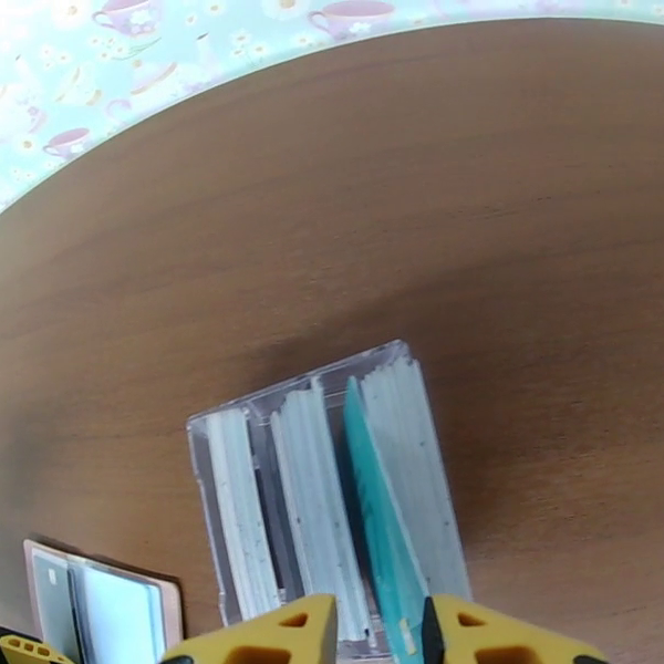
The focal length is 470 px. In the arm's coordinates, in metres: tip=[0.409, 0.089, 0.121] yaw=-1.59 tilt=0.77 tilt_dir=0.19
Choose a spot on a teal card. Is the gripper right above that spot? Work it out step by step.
Teal card: at (371, 521)
Where the gripper would land: (429, 574)
Gap right in the picture ~ -0.019 m
Gap up in the picture ~ 0.015 m
Picture right, in the arm's axes = (cos(yaw), sin(yaw)) = (cos(-1.59), sin(-1.59)) = (-0.019, -1.000)
Picture up, in the arm's axes = (-sin(yaw), cos(yaw)) = (1.000, -0.019)
Move = gap right * picture right + gap up * picture up = -0.019 * (-0.019, -1.000) + 0.015 * (1.000, -0.019) = (0.015, 0.019) m
Target = tip + move = (0.409, 0.089) + (0.015, 0.019) = (0.424, 0.108) m
Distance to move = sqrt(0.015**2 + 0.019**2) = 0.024 m
Lined up (within 0.02 m)? 0.024 >= 0.02, so no
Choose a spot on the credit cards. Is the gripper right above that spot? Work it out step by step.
Credit cards: at (405, 465)
Where the gripper would land: (429, 574)
Gap right in the picture ~ -0.008 m
Gap up in the picture ~ 0.032 m
Picture right, in the arm's axes = (cos(yaw), sin(yaw)) = (cos(-1.59), sin(-1.59)) = (-0.019, -1.000)
Picture up, in the arm's axes = (-sin(yaw), cos(yaw)) = (1.000, -0.019)
Move = gap right * picture right + gap up * picture up = -0.008 * (-0.019, -1.000) + 0.032 * (1.000, -0.019) = (0.032, 0.007) m
Target = tip + move = (0.409, 0.089) + (0.032, 0.007) = (0.441, 0.096) m
Distance to move = sqrt(0.032**2 + 0.007**2) = 0.033 m
Lined up (within 0.02 m)? 0.033 >= 0.02, so no
